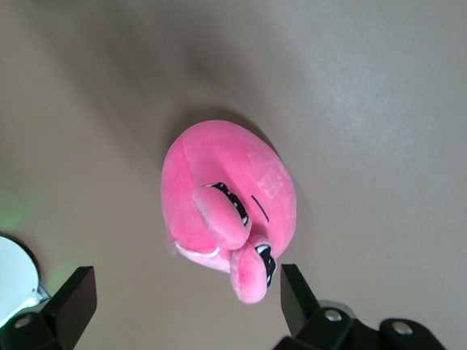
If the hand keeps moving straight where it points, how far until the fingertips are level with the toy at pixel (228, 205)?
96 millimetres.

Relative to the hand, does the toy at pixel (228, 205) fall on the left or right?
Right.

